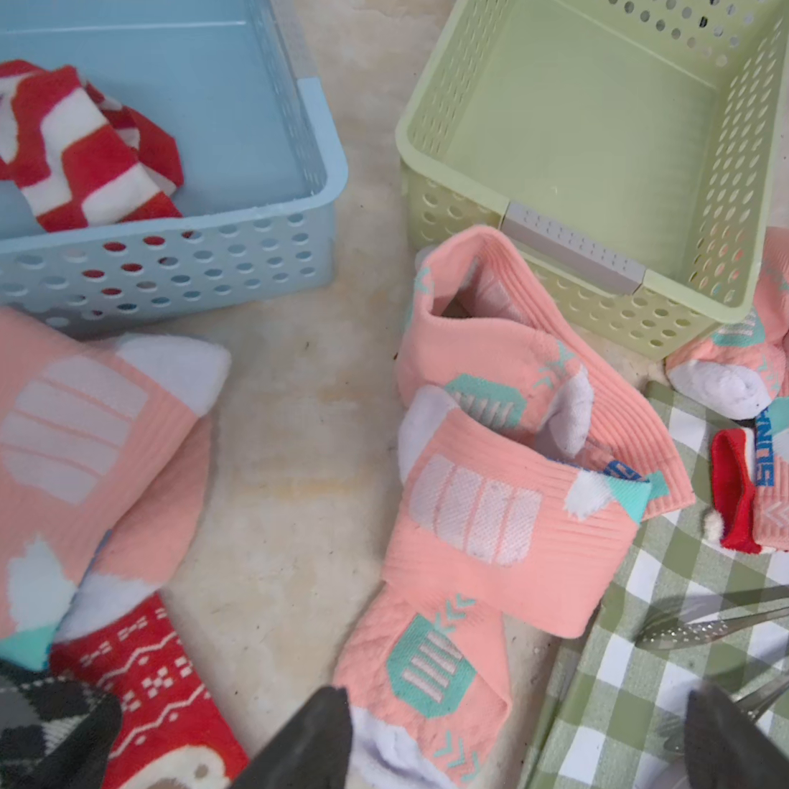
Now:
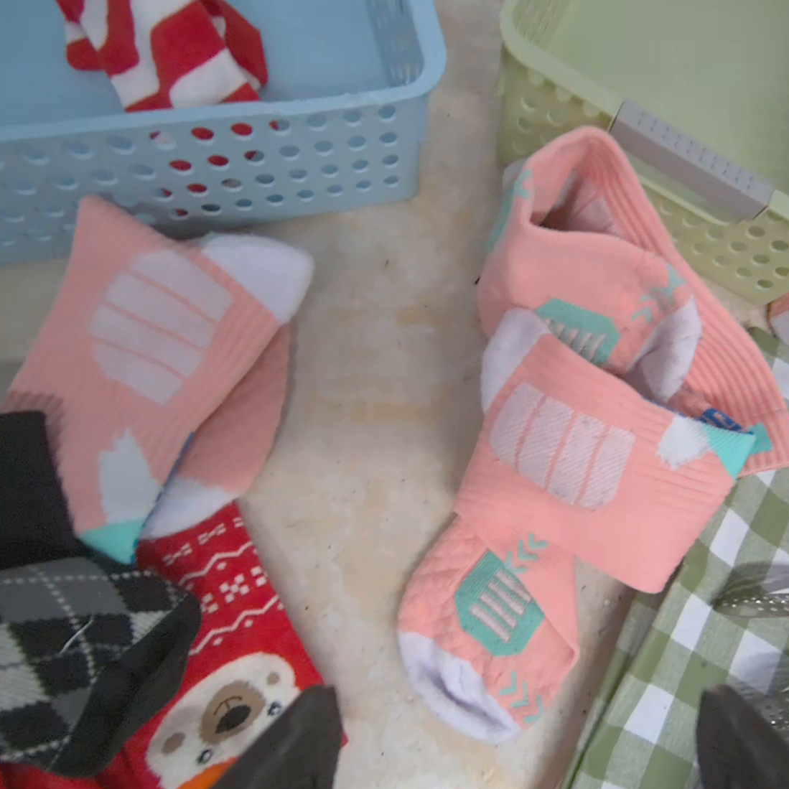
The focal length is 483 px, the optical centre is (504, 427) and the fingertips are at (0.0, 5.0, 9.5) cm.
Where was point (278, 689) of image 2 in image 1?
[207, 782]
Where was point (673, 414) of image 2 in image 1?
[577, 470]
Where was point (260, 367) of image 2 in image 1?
[180, 457]
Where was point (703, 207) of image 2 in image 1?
[593, 283]
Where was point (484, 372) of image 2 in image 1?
[401, 446]
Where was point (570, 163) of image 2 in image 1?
[469, 254]
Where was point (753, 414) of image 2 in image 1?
[652, 462]
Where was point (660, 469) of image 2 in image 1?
[569, 522]
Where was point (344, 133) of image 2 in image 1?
[256, 237]
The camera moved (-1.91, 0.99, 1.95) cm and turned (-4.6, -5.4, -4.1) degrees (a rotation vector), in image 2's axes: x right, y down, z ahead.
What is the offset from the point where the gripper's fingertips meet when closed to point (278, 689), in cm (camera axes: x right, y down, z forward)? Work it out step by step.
Same point in image 1: (207, 782)
Lens distortion: small, but non-square pixels can throw off triangulation
Depth ≈ 22.7 cm
Right of the camera ≈ -10.6 cm
Down from the camera ≈ 11.5 cm
Offset = (right, down, depth) - fingertips = (-10.6, 11.5, 22.7) - (0.0, 5.0, 9.5) = (-10.6, 6.5, 13.2) cm
Between the fingers? no
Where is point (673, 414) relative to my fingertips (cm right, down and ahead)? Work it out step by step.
Same point in image 1: (577, 470)
Lens distortion: small
Corrected for the turn = (577, 470) rotated by (4.6, 5.4, 4.1) degrees = (622, 438)
Shift in x = 622 - 673 = -51 px
Pixels from centre = 622 - 504 = 118 px
Depth = (focal length × move right - pixels from centre × move ahead) / shift = (483 × (-1.91) - 118 × 1.95) / (-51) = (-922.53 - 230.1) / (-51) = -1152.63 / (-51) = 22.6 cm
Right of the camera = (x - centre x) × depth / focal length = (673 - 504) × 22.6 / 483 = 7.9 cm
Down from the camera = (y - centre y) × depth / focal length = (414 - 427) × 22.6 / 483 = -0.6 cm
Offset = (right, down, depth) - fingertips = (7.9, -0.6, 22.6) - (0.0, 5.0, 9.5) = (7.9, -5.6, 13.1) cm
Between the fingers? no
